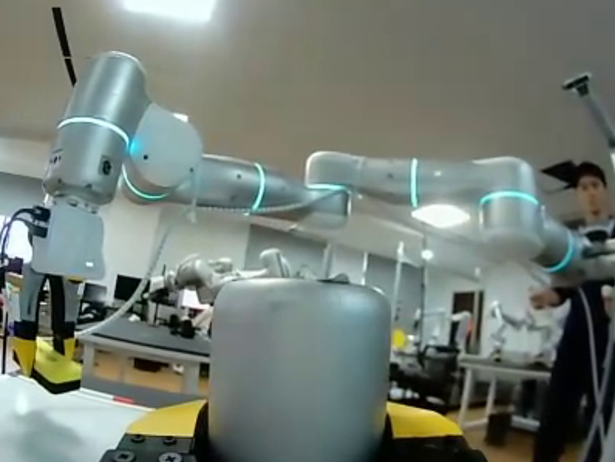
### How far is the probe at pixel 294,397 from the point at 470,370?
about 3.59 metres

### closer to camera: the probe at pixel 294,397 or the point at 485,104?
the probe at pixel 294,397

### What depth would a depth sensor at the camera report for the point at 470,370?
about 2.90 metres

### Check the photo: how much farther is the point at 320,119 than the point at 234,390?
about 2.73 metres

